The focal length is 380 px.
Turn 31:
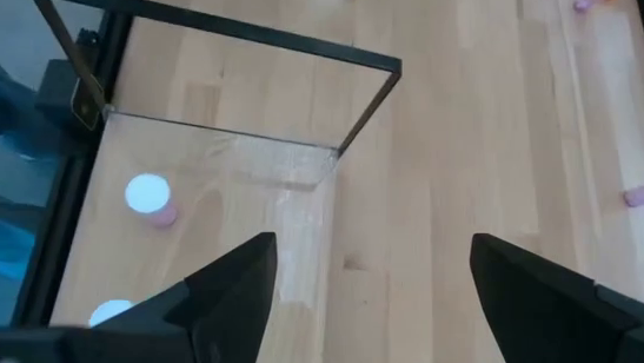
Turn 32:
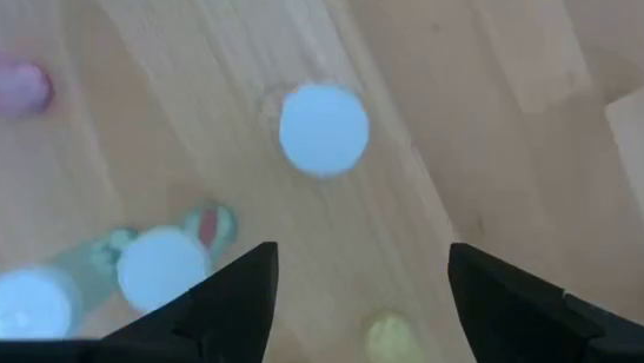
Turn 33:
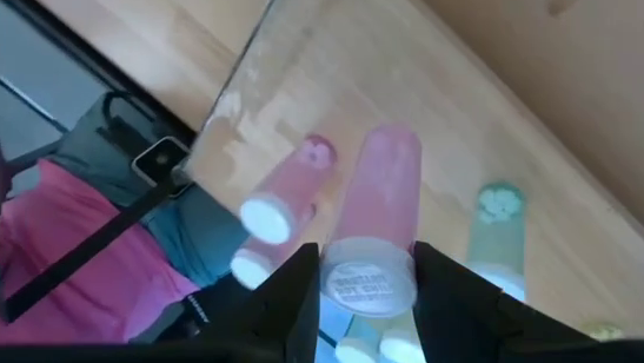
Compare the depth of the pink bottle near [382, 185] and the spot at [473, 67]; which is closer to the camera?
pink bottle near [382, 185]

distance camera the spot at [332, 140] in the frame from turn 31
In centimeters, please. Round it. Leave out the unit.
41

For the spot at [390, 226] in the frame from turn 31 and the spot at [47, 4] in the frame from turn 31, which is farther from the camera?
spot at [390, 226] in the frame from turn 31

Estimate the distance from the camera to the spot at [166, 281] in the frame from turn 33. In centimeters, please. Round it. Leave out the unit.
68

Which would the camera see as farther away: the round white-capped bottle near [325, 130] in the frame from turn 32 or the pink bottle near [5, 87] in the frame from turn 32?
pink bottle

